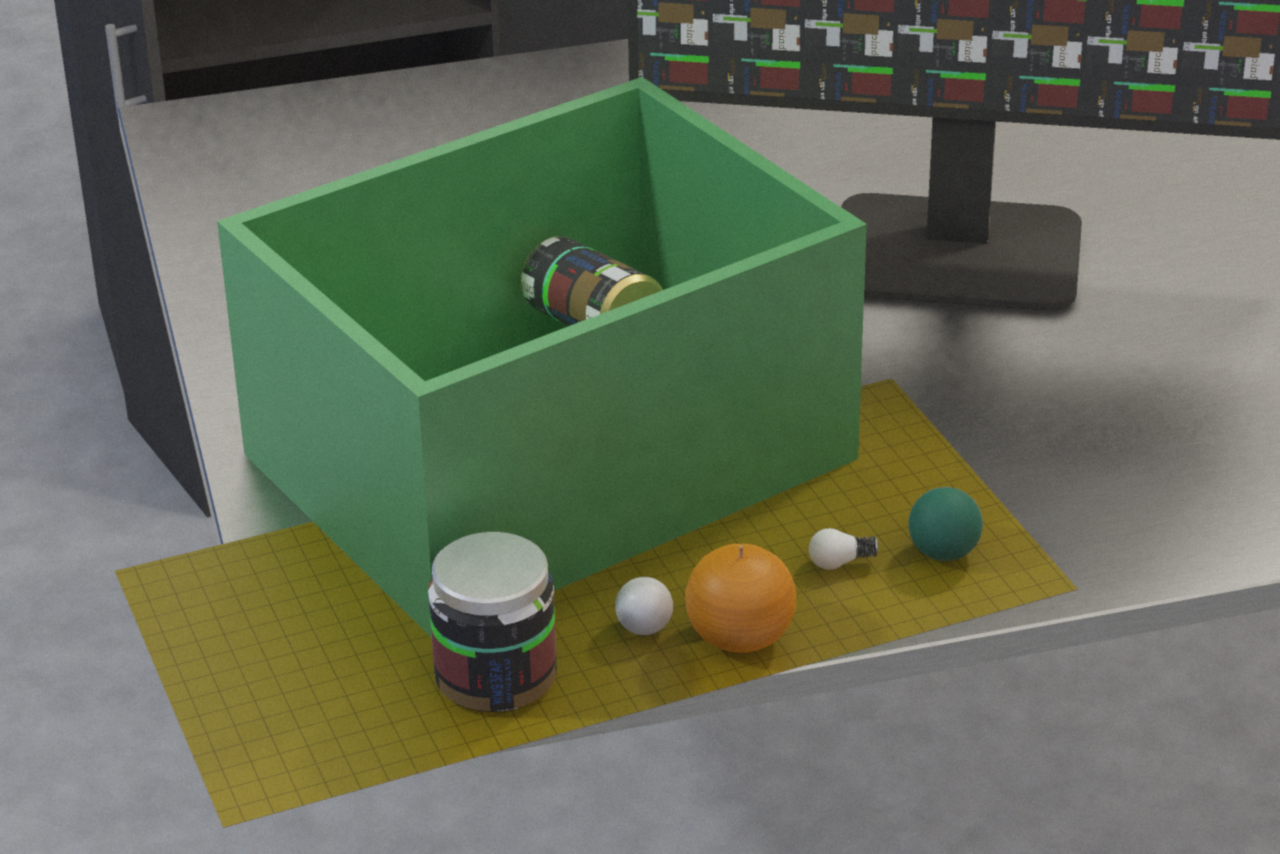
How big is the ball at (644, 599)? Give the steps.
Physical size ≈ 4.2 cm
Edge pixels: (644, 577), (644, 634)
Size in pixels = 634 - 577 = 57 px
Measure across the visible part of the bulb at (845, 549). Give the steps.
Physical size ≈ 5.3 cm
Edge pixels: (809, 549), (877, 549)
Size in pixels = 877 - 809 = 68 px
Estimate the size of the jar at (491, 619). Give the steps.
Physical size ≈ 12.8 cm
Edge pixels: (488, 532), (496, 711)
Size in pixels = √((496 - 488)² + (711 - 532)²) = 179 px
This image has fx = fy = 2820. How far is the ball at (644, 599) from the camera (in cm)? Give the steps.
Distance from the camera = focal length · physical size / size in pixels = 2820 · 4.2 / 57 = 207.8 cm
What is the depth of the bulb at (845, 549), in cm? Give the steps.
Distance from the camera = focal length · physical size / size in pixels = 2820 · 5.3 / 68 = 219.8 cm
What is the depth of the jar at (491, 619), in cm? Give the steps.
Distance from the camera = focal length · physical size / size in pixels = 2820 · 12.8 / 179 = 201.7 cm
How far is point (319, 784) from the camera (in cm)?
196.9
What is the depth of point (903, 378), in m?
2.379
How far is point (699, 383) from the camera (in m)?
2.132
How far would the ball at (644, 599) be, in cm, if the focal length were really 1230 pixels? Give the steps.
Distance from the camera = focal length · physical size / size in pixels = 1230 · 4.2 / 57 = 90.6 cm
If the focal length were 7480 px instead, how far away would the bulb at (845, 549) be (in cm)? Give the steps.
Distance from the camera = focal length · physical size / size in pixels = 7480 · 5.3 / 68 = 583.0 cm
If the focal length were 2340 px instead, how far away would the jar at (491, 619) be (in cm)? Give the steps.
Distance from the camera = focal length · physical size / size in pixels = 2340 · 12.8 / 179 = 167.3 cm
